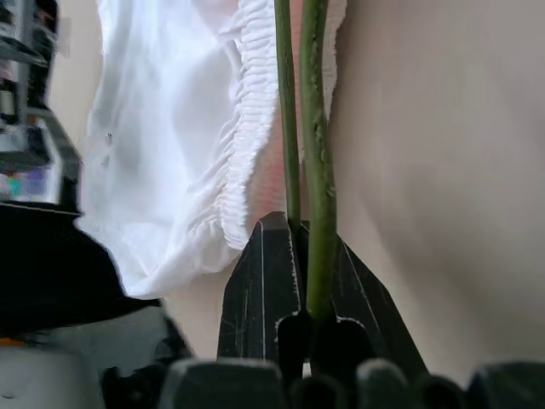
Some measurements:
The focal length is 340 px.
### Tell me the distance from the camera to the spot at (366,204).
0.131 m.

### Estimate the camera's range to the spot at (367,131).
0.130 m.

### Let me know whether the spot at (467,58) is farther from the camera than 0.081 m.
Yes.

